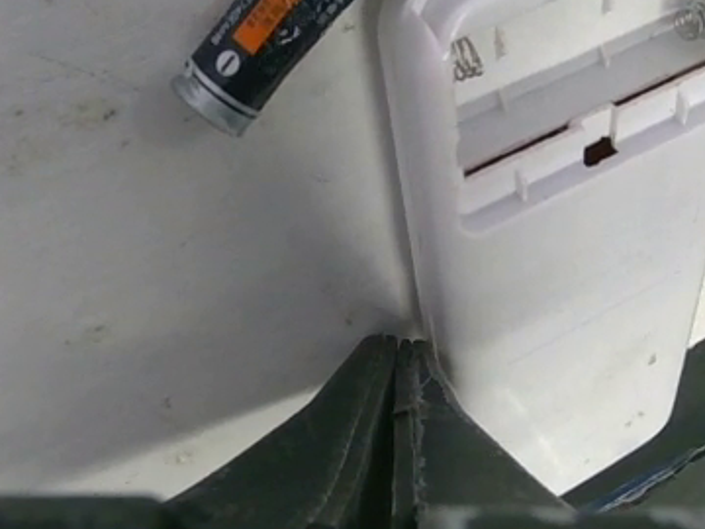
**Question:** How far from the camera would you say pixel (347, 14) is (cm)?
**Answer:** 10.3

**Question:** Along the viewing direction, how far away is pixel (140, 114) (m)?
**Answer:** 0.100

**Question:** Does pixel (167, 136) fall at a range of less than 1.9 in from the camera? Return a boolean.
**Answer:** false

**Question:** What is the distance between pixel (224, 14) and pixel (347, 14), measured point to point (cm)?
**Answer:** 1.6

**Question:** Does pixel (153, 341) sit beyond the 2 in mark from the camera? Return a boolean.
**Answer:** true

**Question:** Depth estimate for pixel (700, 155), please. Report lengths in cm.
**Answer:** 12.6

